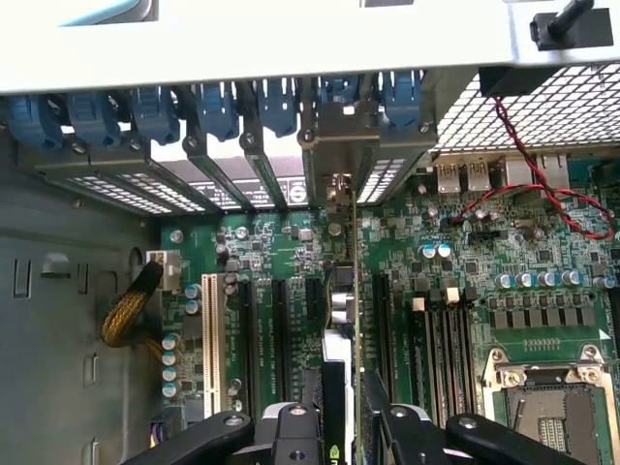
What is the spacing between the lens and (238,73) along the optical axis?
0.092 meters

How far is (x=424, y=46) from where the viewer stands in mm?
92

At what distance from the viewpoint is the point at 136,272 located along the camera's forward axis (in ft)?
0.729

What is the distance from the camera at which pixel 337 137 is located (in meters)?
0.132

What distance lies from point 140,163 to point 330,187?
0.086 meters

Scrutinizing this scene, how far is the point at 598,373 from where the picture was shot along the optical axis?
221 mm

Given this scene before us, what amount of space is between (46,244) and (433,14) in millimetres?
157

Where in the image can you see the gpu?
(340, 306)

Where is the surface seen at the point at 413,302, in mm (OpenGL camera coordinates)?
(59, -37, -215)

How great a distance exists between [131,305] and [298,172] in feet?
0.313

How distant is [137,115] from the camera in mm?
121

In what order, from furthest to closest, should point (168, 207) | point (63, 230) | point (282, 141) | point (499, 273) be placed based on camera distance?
point (499, 273) → point (168, 207) → point (63, 230) → point (282, 141)

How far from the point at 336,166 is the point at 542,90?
0.081 meters

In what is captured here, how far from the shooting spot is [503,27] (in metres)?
0.092

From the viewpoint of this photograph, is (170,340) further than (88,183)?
Yes

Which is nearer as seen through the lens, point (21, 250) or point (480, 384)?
point (21, 250)

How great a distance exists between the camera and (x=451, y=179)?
0.740ft

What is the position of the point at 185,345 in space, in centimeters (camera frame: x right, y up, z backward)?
(-7.5, -6.6, -23.1)

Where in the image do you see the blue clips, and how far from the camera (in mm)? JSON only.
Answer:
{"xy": [275, 102], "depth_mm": 119}

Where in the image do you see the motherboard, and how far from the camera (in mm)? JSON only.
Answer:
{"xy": [465, 262], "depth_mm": 235}
